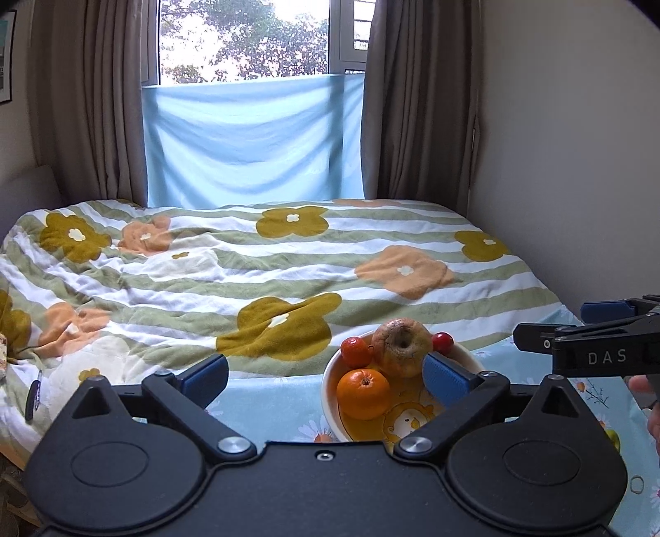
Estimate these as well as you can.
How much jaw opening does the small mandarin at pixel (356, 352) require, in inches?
1.5 inches.
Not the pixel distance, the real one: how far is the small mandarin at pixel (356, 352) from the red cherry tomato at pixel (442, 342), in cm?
10.9 centimeters.
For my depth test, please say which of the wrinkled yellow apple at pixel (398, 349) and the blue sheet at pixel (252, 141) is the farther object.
The blue sheet.
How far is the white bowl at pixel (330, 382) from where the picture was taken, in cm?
31.9 centimeters.
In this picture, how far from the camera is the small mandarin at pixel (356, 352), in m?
0.328 meters.
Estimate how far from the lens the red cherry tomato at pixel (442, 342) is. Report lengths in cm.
34.6 centimeters.
